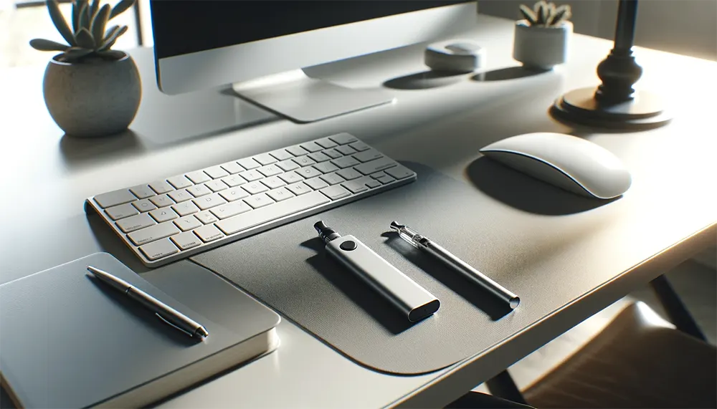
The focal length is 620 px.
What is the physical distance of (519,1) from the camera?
206 cm

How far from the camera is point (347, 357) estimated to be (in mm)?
455

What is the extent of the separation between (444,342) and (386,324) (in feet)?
0.16

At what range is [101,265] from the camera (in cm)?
54

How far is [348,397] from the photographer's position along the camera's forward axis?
0.42m

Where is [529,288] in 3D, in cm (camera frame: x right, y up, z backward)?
(15, -7, -53)

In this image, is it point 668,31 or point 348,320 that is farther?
point 668,31

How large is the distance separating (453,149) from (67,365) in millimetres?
544

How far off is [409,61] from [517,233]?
0.68 m

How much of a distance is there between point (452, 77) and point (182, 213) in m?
0.65

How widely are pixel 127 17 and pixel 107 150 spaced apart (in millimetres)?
2884

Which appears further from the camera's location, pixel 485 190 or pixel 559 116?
pixel 559 116

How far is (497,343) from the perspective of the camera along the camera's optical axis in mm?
466

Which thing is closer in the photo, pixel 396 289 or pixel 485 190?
pixel 396 289

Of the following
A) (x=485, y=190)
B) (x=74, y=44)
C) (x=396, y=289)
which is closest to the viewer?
(x=396, y=289)

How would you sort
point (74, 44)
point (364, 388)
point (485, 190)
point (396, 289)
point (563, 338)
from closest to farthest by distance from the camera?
1. point (364, 388)
2. point (396, 289)
3. point (485, 190)
4. point (74, 44)
5. point (563, 338)

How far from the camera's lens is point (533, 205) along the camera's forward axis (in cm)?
67

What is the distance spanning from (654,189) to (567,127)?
0.22m

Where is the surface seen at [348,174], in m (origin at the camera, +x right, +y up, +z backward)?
(-0.01, 0.03, -0.72)

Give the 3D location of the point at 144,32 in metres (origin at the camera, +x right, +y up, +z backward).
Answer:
(-1.07, 0.86, -3.12)

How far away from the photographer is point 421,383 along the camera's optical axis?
1.41 ft

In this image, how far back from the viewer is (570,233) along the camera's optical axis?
2.02 feet

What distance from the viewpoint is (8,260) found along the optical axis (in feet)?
1.88
